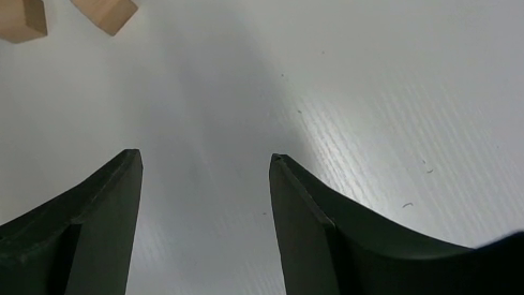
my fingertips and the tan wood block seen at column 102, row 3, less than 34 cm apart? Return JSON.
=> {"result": true}
